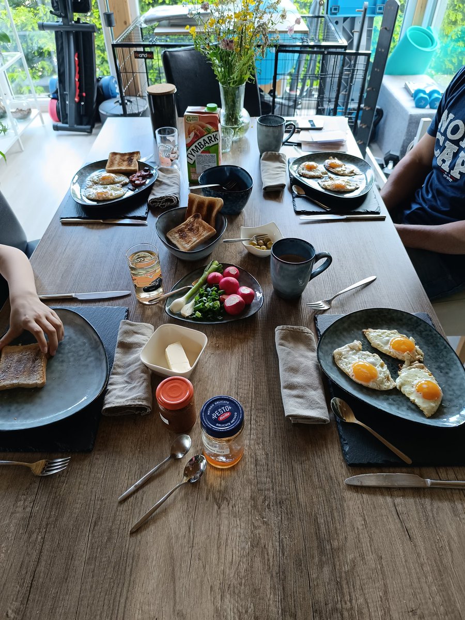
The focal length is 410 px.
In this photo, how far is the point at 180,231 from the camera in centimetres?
123

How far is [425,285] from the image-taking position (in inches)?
59.7

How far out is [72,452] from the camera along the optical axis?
0.75 meters

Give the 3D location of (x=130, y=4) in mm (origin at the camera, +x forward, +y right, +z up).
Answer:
(3891, -972, 2925)

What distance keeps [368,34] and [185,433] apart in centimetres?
409

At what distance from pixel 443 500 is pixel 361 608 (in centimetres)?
23

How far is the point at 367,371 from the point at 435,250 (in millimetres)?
911

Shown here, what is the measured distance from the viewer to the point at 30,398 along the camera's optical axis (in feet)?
2.71

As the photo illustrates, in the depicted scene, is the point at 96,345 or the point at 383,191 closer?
the point at 96,345

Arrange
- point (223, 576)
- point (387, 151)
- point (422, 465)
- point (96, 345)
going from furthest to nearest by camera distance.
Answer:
point (387, 151) > point (96, 345) > point (422, 465) > point (223, 576)

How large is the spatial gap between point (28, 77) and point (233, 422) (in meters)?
4.60

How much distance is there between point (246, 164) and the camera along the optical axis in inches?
65.7

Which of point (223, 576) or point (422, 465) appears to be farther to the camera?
point (422, 465)

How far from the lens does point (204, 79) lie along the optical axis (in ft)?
7.16

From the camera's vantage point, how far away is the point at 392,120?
339 cm

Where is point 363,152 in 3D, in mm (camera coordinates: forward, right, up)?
(2734, 881, 1058)

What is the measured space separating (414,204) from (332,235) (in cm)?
67

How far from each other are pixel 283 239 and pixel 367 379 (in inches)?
16.5

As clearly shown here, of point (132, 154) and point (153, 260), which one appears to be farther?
point (132, 154)

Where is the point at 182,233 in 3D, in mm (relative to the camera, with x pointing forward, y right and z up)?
(1219, -151, 230)

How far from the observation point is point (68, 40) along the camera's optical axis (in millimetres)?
3643

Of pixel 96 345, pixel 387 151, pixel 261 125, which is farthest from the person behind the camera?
pixel 387 151

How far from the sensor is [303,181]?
1.50m
